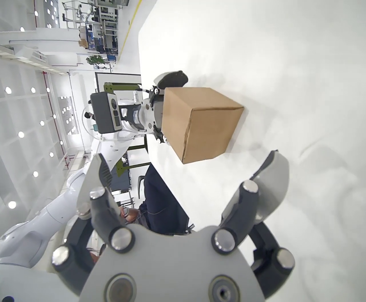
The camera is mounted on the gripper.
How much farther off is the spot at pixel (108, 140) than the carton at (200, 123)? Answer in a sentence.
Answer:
The spot at pixel (108, 140) is farther from the camera than the carton at (200, 123) by 0.210 m.
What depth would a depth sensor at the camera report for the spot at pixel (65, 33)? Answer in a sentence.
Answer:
Relative to the camera, the spot at pixel (65, 33) sits at a depth of 4.476 m.
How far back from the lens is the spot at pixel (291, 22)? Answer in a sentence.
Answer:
The camera sees the spot at pixel (291, 22) at a depth of 0.108 m.
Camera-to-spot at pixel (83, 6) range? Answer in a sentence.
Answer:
The spot at pixel (83, 6) appears at a camera distance of 3.561 m.
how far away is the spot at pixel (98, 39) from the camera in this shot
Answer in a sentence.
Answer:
The distance from the camera to the spot at pixel (98, 39) is 4.524 m.
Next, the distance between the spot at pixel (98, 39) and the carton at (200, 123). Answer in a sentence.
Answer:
distance from the spot at pixel (98, 39) to the carton at (200, 123) is roughly 6.357 m
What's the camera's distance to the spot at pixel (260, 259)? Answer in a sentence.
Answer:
In this image, the depth of the spot at pixel (260, 259) is roughly 0.070 m.
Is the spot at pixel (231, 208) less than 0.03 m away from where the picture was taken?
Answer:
No
